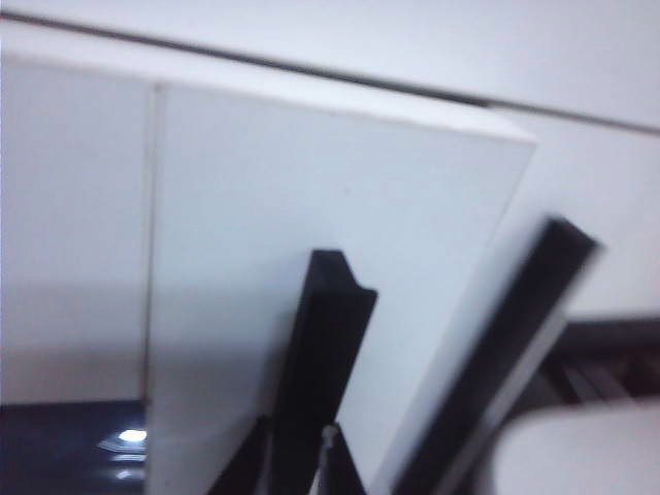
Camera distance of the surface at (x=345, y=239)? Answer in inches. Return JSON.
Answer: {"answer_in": 3.8}
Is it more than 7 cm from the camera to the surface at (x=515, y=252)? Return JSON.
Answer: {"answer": true}
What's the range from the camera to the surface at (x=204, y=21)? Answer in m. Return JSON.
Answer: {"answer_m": 0.087}
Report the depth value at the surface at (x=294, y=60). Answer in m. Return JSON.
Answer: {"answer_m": 0.096}
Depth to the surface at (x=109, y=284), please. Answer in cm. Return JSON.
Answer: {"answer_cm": 9.0}
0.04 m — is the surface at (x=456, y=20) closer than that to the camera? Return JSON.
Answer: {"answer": false}
